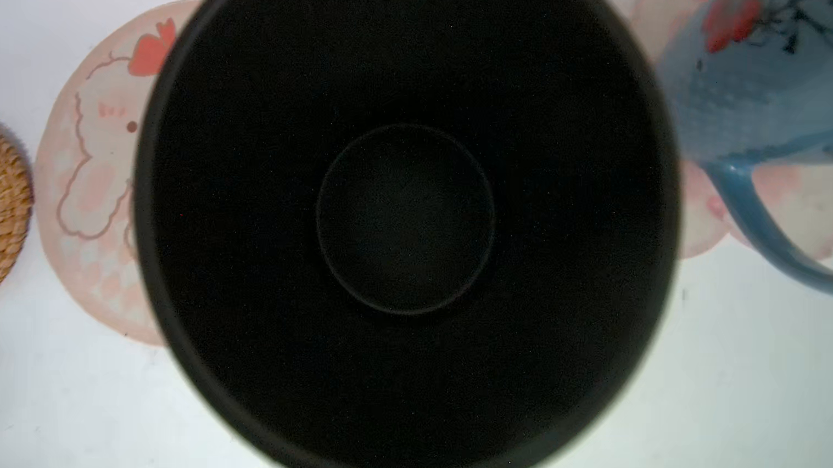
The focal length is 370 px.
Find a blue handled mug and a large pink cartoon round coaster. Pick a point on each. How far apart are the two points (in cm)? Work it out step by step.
Blue handled mug: pixel (783, 70), depth ≈ 10.5 cm
Large pink cartoon round coaster: pixel (84, 161), depth ≈ 20.1 cm
Gap across the image ≈ 27.7 cm
Depth gap = 20.1 - 10.5 = 9.6 cm
Distance = sqrt(gap across the image^2 + depth gap^2) = sqrt(27.7^2 + 9.6^2) = 29.3 cm
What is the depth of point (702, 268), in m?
0.179
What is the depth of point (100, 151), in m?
0.202
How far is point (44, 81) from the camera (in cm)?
21.3
